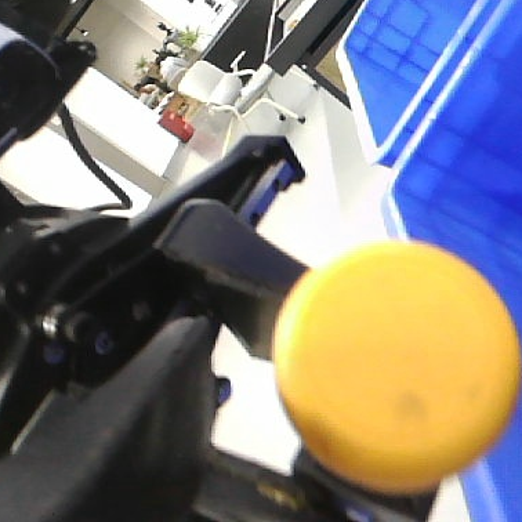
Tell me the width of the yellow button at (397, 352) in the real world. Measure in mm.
37

